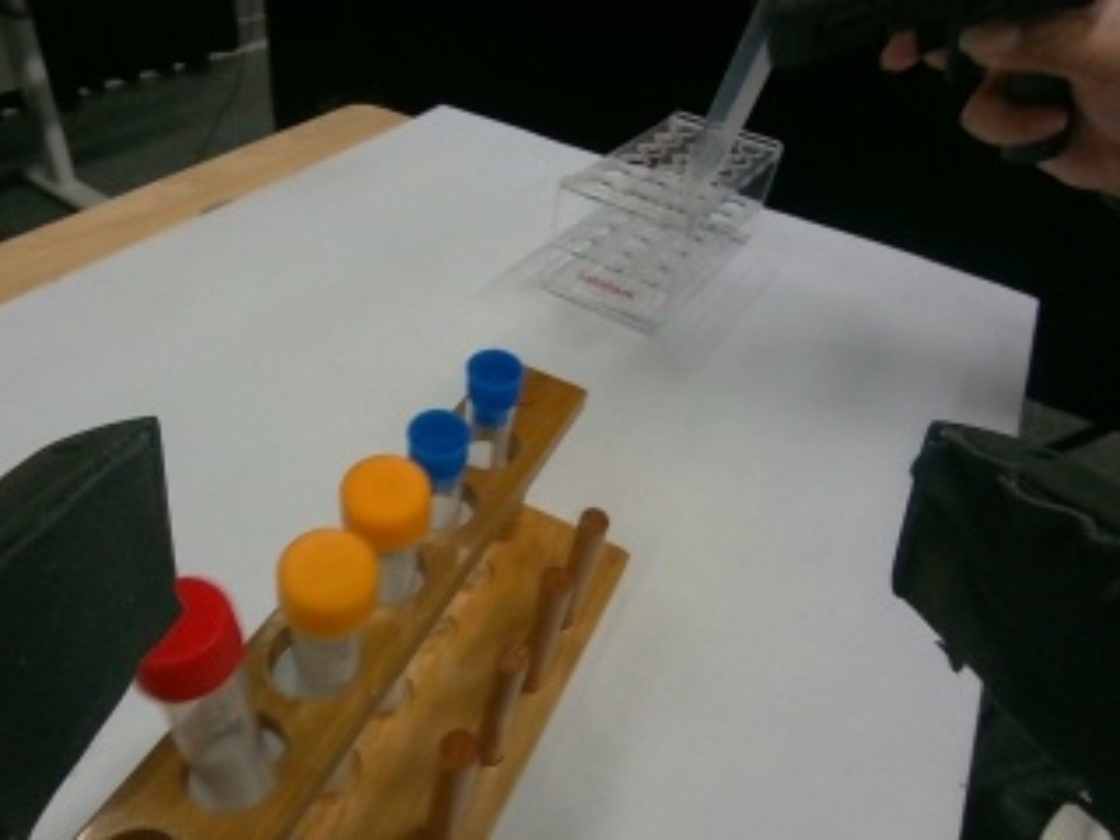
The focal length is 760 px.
What does the blue cap @ (x=439, y=432) measure across?
14 millimetres
How far is the blue cap @ (x=439, y=432) from where the picture was taken?
[A] 291 millimetres
[B] 195 millimetres
B
